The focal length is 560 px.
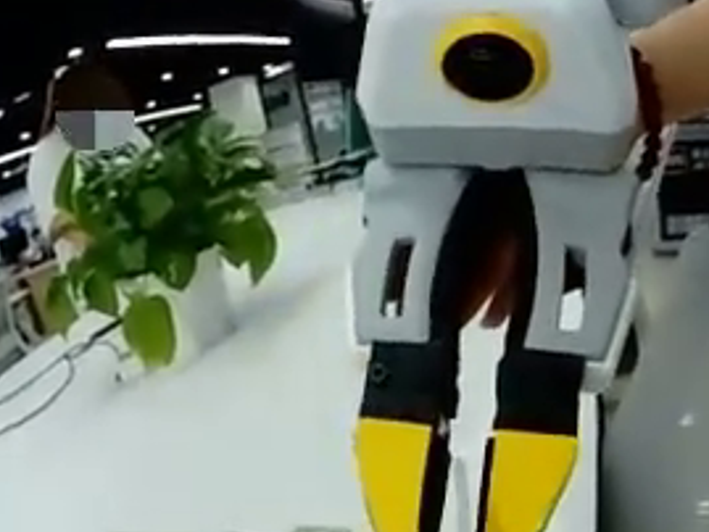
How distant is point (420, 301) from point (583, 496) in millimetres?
215

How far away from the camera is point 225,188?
0.698 meters

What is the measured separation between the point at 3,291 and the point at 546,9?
10.868 ft

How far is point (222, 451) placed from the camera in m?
0.459

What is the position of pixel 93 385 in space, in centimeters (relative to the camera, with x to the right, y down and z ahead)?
(-39.3, 15.2, 75.1)

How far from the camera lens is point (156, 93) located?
5.517 meters

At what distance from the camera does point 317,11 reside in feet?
6.753

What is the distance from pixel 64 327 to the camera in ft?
2.132

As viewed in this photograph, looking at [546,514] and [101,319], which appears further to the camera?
[101,319]

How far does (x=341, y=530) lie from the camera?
32.0cm

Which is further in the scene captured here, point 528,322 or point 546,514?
point 528,322

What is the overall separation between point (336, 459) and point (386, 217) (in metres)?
0.281

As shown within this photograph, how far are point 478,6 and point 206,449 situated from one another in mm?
446

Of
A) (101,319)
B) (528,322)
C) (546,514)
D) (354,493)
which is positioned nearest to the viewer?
(546,514)

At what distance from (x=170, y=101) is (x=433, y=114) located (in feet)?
19.894

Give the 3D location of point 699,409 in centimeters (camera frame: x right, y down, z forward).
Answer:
(16.4, 6.3, 22.1)

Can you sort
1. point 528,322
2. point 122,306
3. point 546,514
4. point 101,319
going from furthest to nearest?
1. point 101,319
2. point 122,306
3. point 528,322
4. point 546,514

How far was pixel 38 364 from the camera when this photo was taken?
100.5 cm

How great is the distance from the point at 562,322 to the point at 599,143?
0.170ft

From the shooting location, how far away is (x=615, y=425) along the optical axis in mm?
317

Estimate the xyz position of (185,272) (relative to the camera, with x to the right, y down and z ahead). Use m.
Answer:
(-0.218, 0.000, 0.698)

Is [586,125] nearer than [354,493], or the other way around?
[586,125]

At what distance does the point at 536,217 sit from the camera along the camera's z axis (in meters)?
0.156
